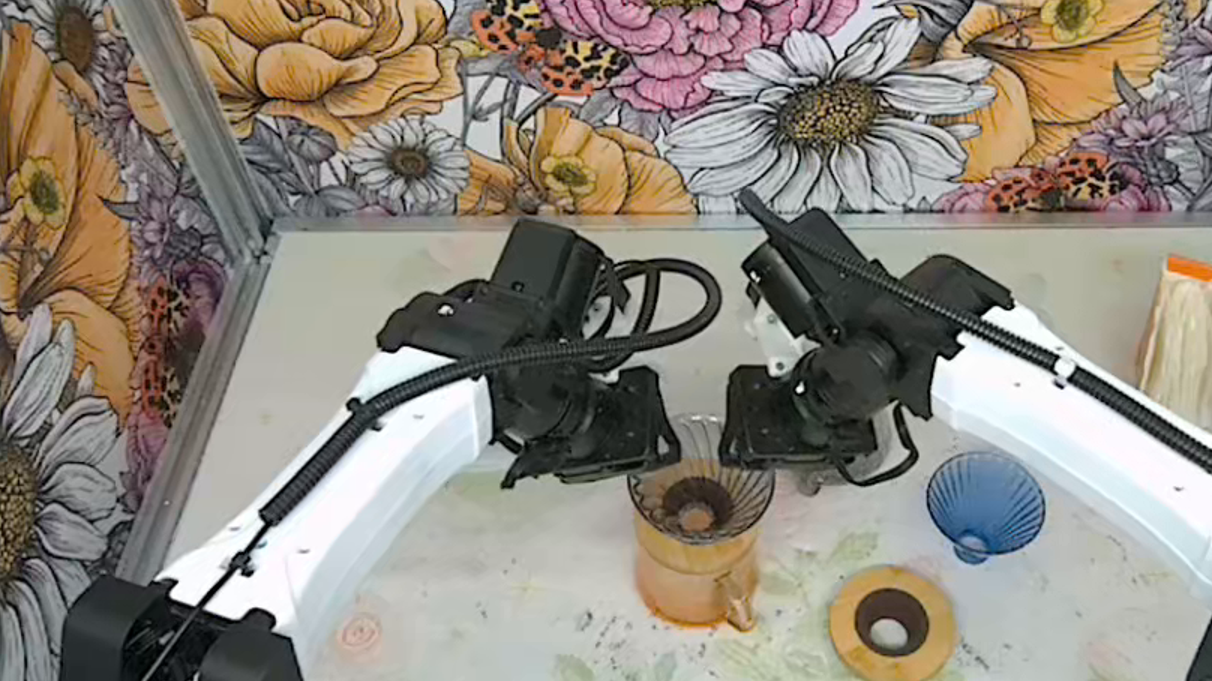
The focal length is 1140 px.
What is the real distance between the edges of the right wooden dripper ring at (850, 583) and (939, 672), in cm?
9.8
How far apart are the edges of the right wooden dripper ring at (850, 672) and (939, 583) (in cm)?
11.4
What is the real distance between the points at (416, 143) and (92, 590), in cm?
80.9
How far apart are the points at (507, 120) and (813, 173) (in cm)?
32.8
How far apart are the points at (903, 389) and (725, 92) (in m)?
0.597
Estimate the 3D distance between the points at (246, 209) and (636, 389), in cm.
68.2
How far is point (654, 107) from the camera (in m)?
1.162
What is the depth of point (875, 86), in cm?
114.7
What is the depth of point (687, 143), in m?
1.196
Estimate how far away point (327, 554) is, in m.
0.496
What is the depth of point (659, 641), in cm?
93.4
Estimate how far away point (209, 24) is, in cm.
108.4
